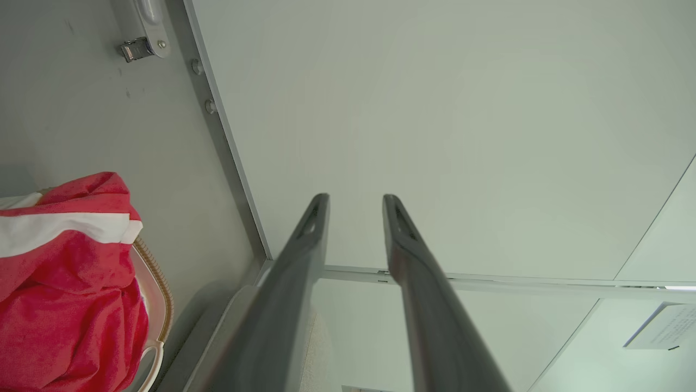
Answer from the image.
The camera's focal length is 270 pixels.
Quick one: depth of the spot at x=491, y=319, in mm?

980

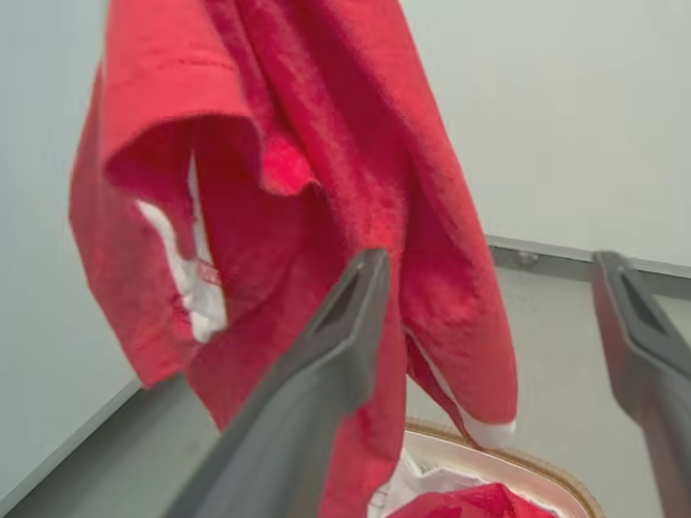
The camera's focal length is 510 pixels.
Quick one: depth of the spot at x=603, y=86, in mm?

559

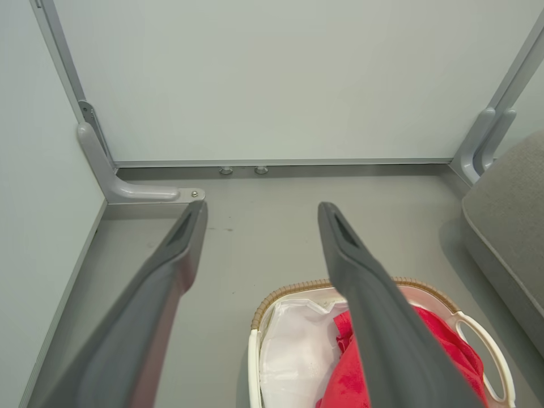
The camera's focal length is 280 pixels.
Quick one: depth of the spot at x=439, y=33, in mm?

558

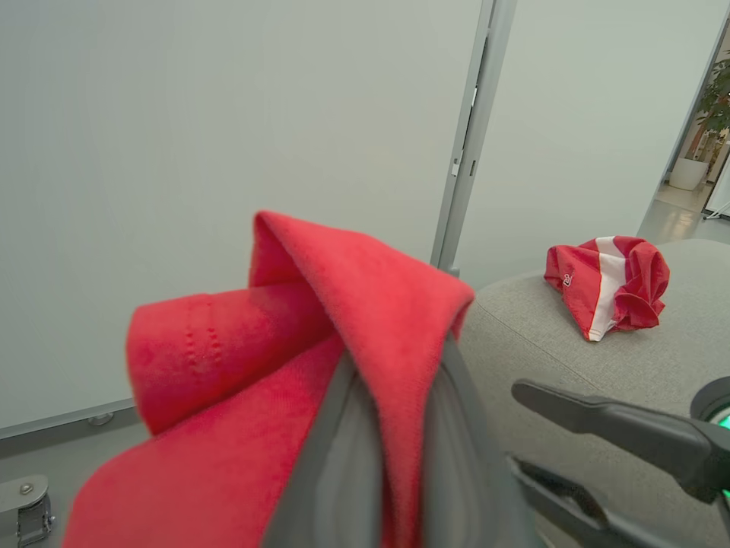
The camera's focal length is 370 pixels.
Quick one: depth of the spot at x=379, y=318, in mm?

77

